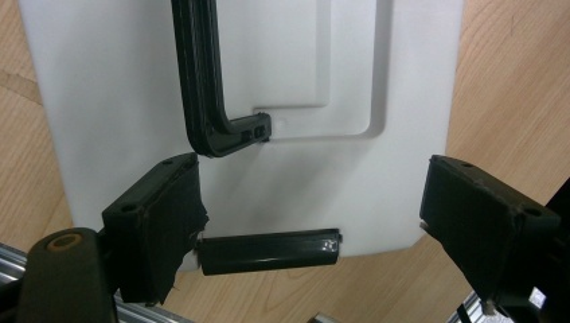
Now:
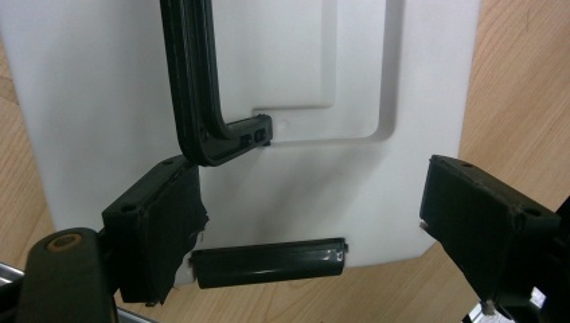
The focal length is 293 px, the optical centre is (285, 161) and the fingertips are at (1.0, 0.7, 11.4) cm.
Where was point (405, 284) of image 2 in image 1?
[399, 275]
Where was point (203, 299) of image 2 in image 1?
[206, 288]
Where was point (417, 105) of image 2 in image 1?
[406, 105]
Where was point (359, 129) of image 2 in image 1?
[352, 127]
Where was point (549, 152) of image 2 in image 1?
[535, 150]
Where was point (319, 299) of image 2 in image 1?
[316, 289]
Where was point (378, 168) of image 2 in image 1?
[370, 164]
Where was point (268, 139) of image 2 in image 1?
[267, 135]
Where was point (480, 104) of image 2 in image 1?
[468, 104]
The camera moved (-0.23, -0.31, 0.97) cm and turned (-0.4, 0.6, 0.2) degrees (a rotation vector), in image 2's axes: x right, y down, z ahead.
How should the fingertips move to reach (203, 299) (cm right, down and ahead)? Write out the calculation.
Match in image 1: (206, 288)
Lens distortion: small
With the camera's turn undone = (206, 288) rotated by (0.4, -0.6, -0.2) degrees = (203, 286)
Disparity in y = 286 − 299 = -13 px
Pixels from centre = 286 − 161 = 125 px
Depth = (focal length × move down − pixels from centre × move ahead) ÷ disparity = (293 × (-0.31) − 125 × 0.97) ÷ (-13) = (-90.83 − 121.25) ÷ (-13) = -212.08 ÷ (-13) = 16.3 cm
Right of the camera = (x − centre x) × depth ÷ focal length = (203 − 285) × 16.3 ÷ 293 = -4.6 cm
Down from the camera = (y − centre y) × depth ÷ focal length = (299 − 161) × 16.3 ÷ 293 = 7.7 cm
Offset = (right, down, depth) − fingertips = (-4.6, 7.7, 16.3) − (1.0, 0.7, 11.4) = (-5.6, 7.0, 4.9) cm
Is that point where the fingertips would close? no
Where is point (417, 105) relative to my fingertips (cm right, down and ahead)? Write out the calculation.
Match in image 1: (406, 105)
Lens distortion: small
With the camera's turn undone = (406, 105) rotated by (0.4, -0.6, -0.2) degrees = (402, 103)
Disparity in x = 402 − 417 = -15 px
Pixels from centre = 402 − 285 = 117 px
Depth = (focal length × move right − pixels from centre × move ahead) ÷ disparity = (293 × (-0.23) − 117 × 0.97) ÷ (-15) = (-67.39 − 113.49) ÷ (-15) = -180.88 ÷ (-15) = 12.1 cm
Right of the camera = (x − centre x) × depth ÷ focal length = (417 − 285) × 12.1 ÷ 293 = 5.5 cm
Down from the camera = (y − centre y) × depth ÷ focal length = (105 − 161) × 12.1 ÷ 293 = -2.3 cm
Offset = (right, down, depth) − fingertips = (5.5, -2.3, 12.1) − (1.0, 0.7, 11.4) = (4.5, -3.0, 0.7) cm
Is that point where the fingertips would close? no
